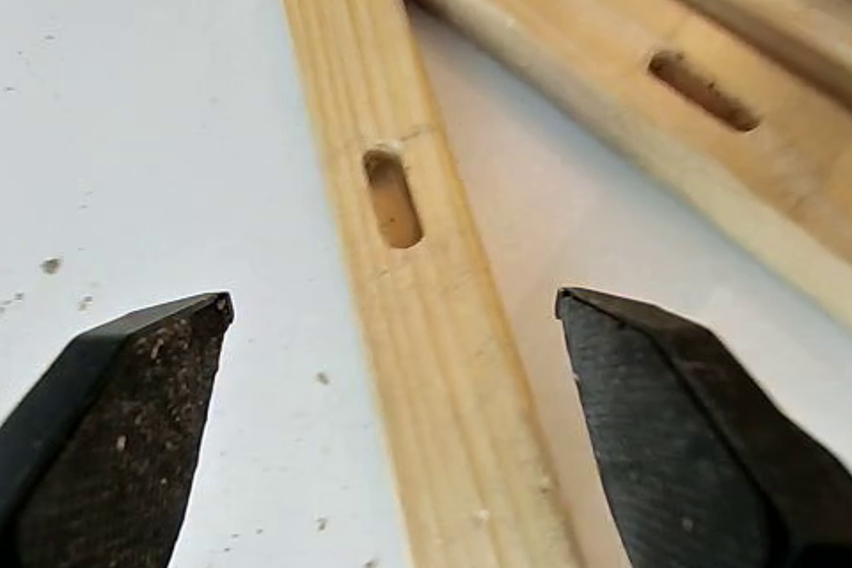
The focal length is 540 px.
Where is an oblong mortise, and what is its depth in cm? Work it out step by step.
Location: (671, 68)
Edges: (653, 54), (755, 128)
Apparent size = √((755 - 653)² + (128 - 54)²) = 126 px
Actual size ≈ 3.1 cm
Depth = focal length · actual size / apparent size = 540 · 3.1 / 126 = 13.3 cm
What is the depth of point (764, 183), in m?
0.123
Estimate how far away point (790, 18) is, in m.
0.127
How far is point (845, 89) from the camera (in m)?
0.125
